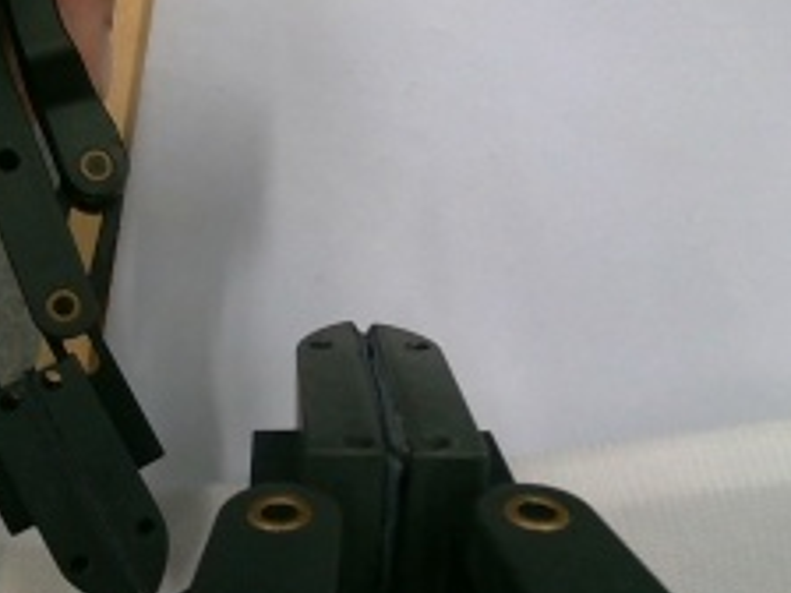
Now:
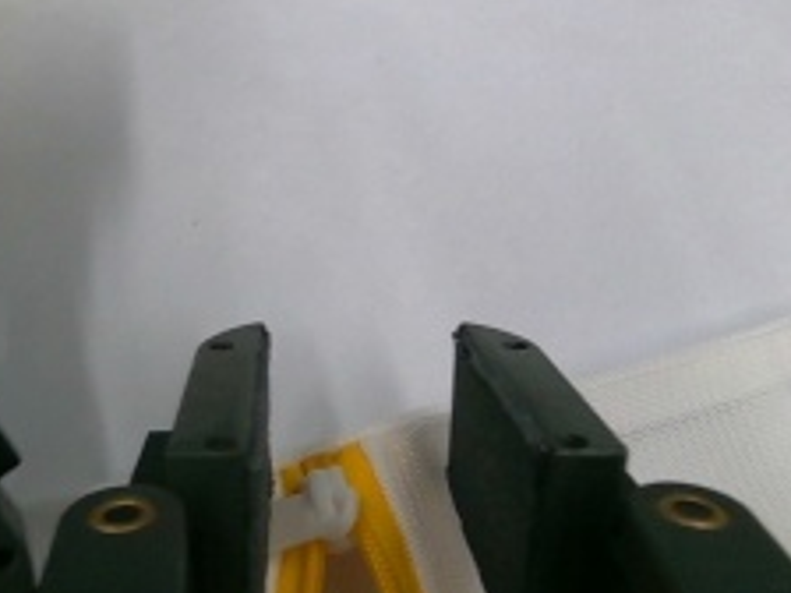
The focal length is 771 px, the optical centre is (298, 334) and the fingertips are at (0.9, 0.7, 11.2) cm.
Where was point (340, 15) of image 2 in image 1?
[462, 113]
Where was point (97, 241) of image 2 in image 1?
[233, 283]
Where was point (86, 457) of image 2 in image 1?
[202, 455]
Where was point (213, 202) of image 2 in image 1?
[334, 263]
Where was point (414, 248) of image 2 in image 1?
[502, 323]
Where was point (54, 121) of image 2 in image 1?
[208, 178]
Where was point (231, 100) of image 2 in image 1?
[359, 178]
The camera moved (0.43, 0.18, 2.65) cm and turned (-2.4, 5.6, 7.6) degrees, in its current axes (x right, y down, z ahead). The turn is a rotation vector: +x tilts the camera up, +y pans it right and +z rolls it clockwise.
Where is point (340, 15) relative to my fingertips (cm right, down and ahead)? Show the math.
In image 1: (462, 113)
Lens distortion: small
With the camera's turn undone = (462, 113) rotated by (2.4, -5.6, -7.6) degrees = (354, 66)
Shift in y = 66 − 15 = 51 px
Pixels from centre = 66 − 334 = -268 px
Depth = (focal length × move down − pixels from centre × move ahead) ÷ shift = (771 × 0.18 − (-268) × 2.65) ÷ 51 = (138.78 − (-710.2)) ÷ 51 = 848.98 ÷ 51 = 16.6 cm
Right of the camera = (x − centre x) × depth ÷ focal length = (340 − 298) × 16.6 ÷ 771 = 0.9 cm
Down from the camera = (y − centre y) × depth ÷ focal length = (15 − 334) × 16.6 ÷ 771 = -6.9 cm
From the fingertips = (right, down, depth) − fingertips = (0.9, -6.9, 16.6) − (0.9, 0.7, 11.2) = (0.0, -7.6, 5.4) cm
Between the fingers? no
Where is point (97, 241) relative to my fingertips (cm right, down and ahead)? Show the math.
In image 1: (233, 283)
Lens distortion: small
With the camera's turn undone = (233, 283) rotated by (2.4, -5.6, -7.6) degrees = (148, 264)
Shift in x = 148 − 97 = 51 px
Pixels from centre = 148 − 298 = -150 px
Depth = (focal length × move right − pixels from centre × move ahead) ÷ shift = (771 × 0.43 − (-150) × 2.65) ÷ 51 = (331.53 − (-397.5)) ÷ 51 = 729.03 ÷ 51 = 14.3 cm
Right of the camera = (x − centre x) × depth ÷ focal length = (97 − 298) × 14.3 ÷ 771 = -3.7 cm
Down from the camera = (y − centre y) × depth ÷ focal length = (241 − 334) × 14.3 ÷ 771 = -1.7 cm
From the fingertips = (right, down, depth) − fingertips = (-3.7, -1.7, 14.3) − (0.9, 0.7, 11.2) = (-4.6, -2.4, 3.1) cm
Between the fingers? no
